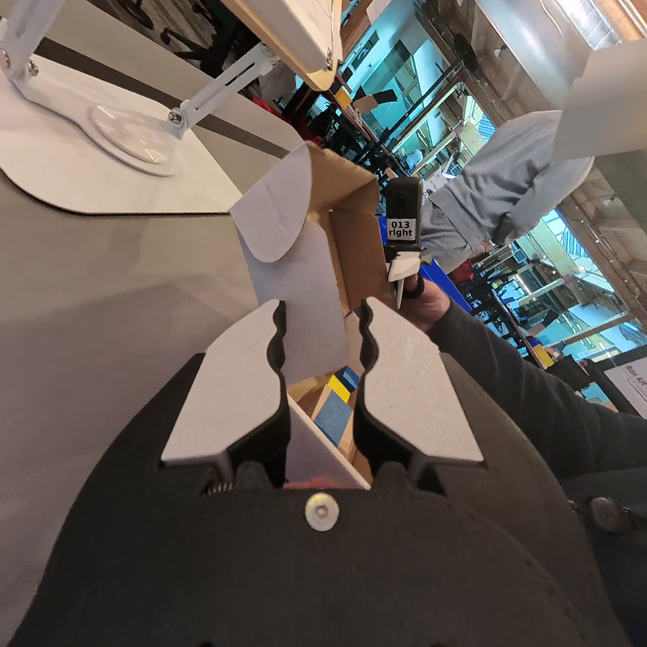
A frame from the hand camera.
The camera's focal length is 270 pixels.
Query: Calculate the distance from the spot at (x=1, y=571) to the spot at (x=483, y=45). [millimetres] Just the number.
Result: 7080
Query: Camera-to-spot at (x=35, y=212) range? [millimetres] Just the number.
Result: 171
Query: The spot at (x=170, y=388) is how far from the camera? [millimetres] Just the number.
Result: 79
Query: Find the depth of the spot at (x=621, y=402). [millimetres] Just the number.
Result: 572
